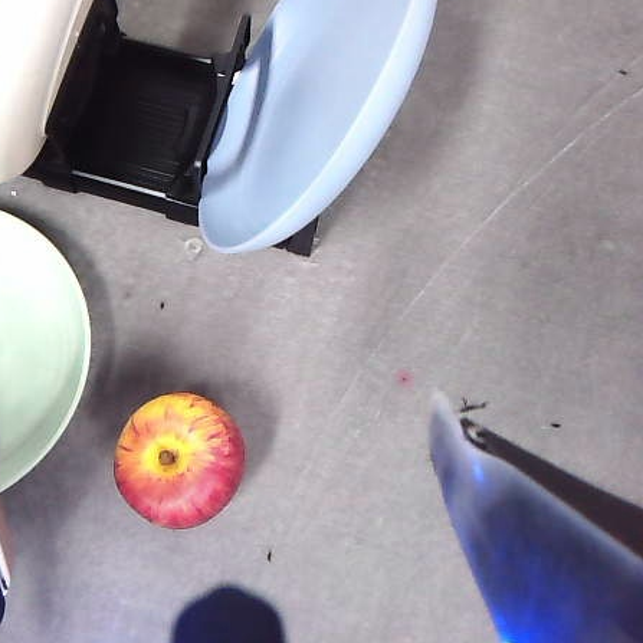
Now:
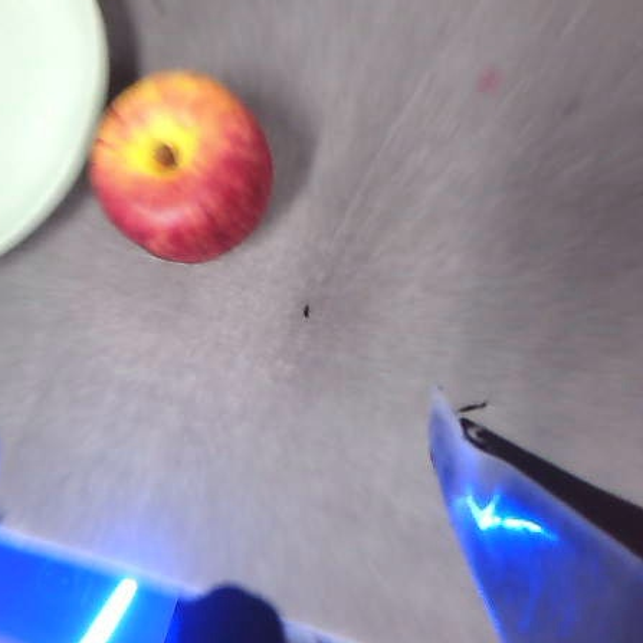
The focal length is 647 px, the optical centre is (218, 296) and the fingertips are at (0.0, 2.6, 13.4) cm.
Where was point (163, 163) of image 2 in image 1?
[167, 463]
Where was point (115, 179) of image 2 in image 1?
[133, 476]
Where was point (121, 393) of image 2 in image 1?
[125, 621]
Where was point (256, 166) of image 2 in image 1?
[233, 468]
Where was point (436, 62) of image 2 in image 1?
[366, 363]
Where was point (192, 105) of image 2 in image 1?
[188, 422]
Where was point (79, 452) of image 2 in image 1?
out of view
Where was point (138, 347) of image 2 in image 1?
[140, 581]
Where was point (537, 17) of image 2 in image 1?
[438, 333]
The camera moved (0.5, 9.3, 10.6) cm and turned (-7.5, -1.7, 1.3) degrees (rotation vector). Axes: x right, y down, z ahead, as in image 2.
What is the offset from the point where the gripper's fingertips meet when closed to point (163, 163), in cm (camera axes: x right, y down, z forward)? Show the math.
In image 1: (167, 463)
Lens distortion: small
With the camera's turn undone = (167, 463) rotated by (7.5, 1.7, -1.3) degrees = (190, 376)
Parallax in y = 376 - 163 = 213 px
Pixels from centre = 376 - 296 = 80 px
Depth = (focal length * move down - pixels from centre * move ahead) / parallax = (647 * 9.3 - 80 * 10.6) / 213 = (6017.1 - 848) / 213 = 5169.1 / 213 = 24.3 cm
Right of the camera = (x - centre x) * depth / focal length = (163 - 218) * 24.3 / 647 = -2.1 cm
Down from the camera = (y - centre y) * depth / focal length = (163 - 296) * 24.3 / 647 = -5.0 cm
From the fingertips = (right, down, depth) - fingertips = (-2.1, -5.0, 24.3) - (0.0, 2.6, 13.4) = (-2.1, -7.6, 10.9) cm
Is that point where the fingertips would close? no
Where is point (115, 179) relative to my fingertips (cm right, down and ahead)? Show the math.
In image 1: (133, 476)
Lens distortion: small
With the camera's turn undone = (133, 476) rotated by (7.5, 1.7, -1.3) degrees = (158, 389)
Parallax in y = 389 - 179 = 210 px
Pixels from centre = 389 - 296 = 93 px
Depth = (focal length * move down - pixels from centre * move ahead) / parallax = (647 * 9.3 - 93 * 10.6) / 210 = (6017.1 - 985.8) / 210 = 5031.3 / 210 = 24.0 cm
Right of the camera = (x - centre x) * depth / focal length = (115 - 218) * 24.0 / 647 = -3.8 cm
Down from the camera = (y - centre y) * depth / focal length = (179 - 296) * 24.0 / 647 = -4.3 cm
From the fingertips = (right, down, depth) - fingertips = (-3.8, -4.3, 24.0) - (0.0, 2.6, 13.4) = (-3.8, -6.9, 10.6) cm
Is that point where the fingertips would close? no
